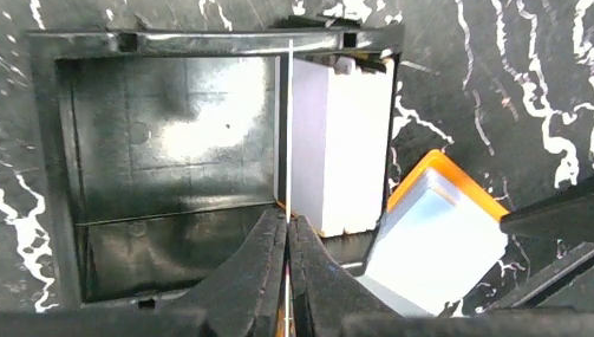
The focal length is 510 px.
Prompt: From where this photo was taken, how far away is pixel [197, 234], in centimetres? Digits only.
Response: 27.8

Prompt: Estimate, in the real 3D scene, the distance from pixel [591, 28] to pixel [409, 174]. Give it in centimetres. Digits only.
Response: 17.1

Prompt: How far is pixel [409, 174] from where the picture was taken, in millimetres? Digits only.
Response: 342

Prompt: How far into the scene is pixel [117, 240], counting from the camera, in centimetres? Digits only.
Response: 26.3

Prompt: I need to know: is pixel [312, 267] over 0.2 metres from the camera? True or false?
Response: false

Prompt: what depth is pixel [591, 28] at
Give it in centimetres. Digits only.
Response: 36.1

